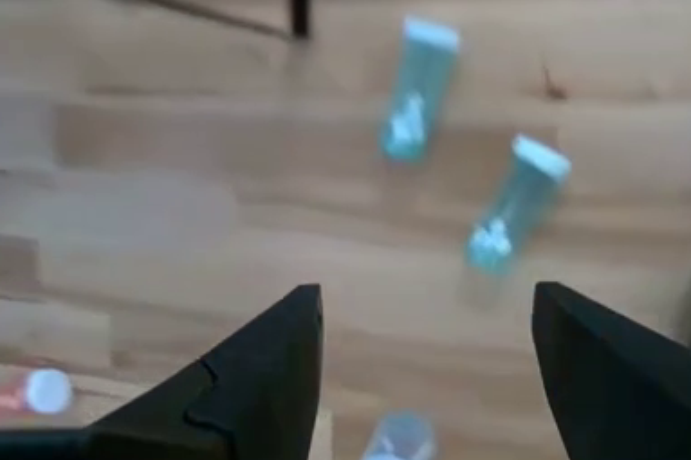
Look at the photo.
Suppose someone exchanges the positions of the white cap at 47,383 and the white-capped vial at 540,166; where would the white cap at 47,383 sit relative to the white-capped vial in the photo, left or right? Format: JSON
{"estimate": "right"}
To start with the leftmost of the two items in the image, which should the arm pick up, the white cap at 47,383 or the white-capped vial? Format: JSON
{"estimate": "the white cap"}
